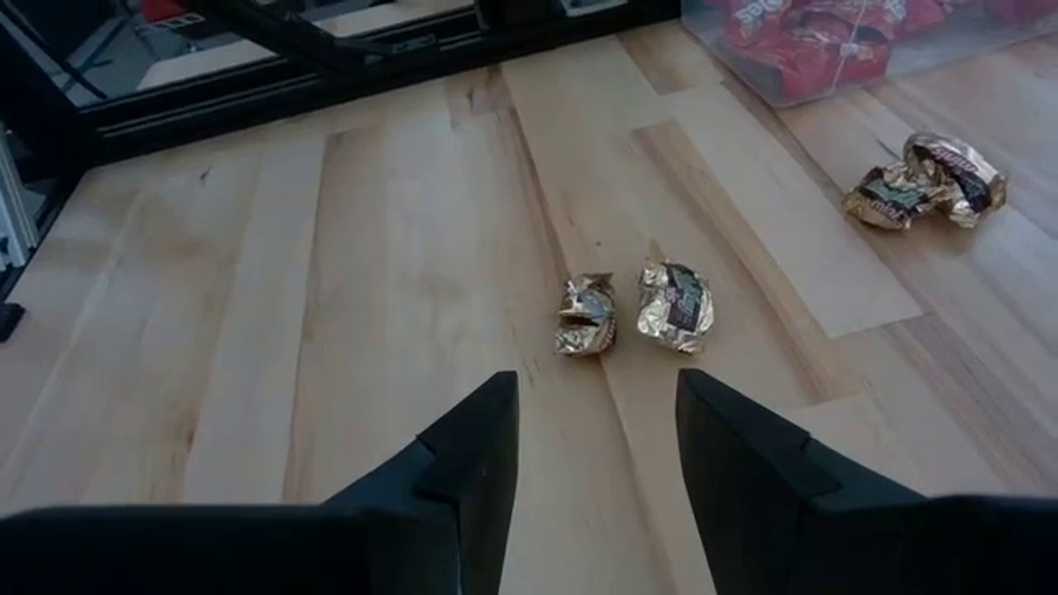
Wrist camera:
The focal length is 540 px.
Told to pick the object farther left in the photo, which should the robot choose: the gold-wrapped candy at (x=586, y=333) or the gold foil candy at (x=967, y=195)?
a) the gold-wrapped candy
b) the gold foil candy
a) the gold-wrapped candy
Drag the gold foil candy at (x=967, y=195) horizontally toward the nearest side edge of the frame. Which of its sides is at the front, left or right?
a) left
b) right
b) right
